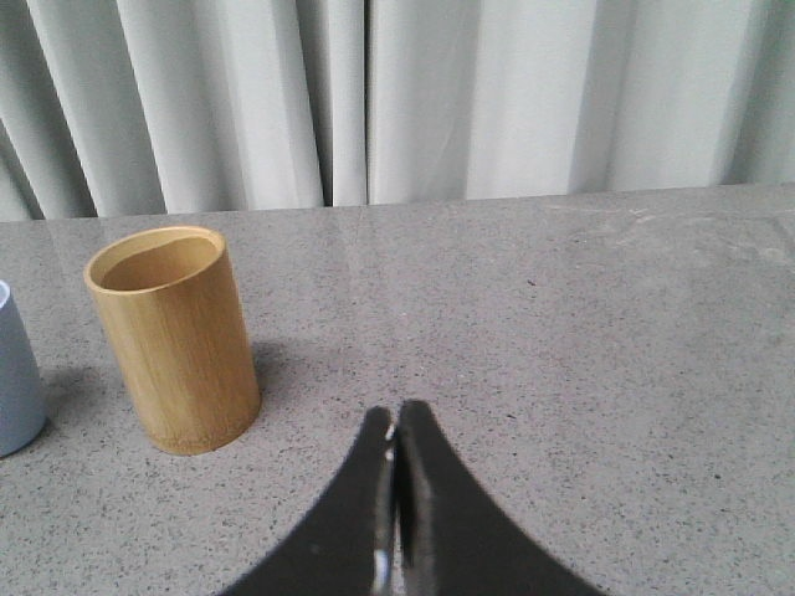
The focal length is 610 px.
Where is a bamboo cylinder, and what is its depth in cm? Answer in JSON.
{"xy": [174, 334], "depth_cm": 35.0}
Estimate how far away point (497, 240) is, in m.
0.630
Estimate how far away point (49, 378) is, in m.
0.480
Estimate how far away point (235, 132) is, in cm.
70.8
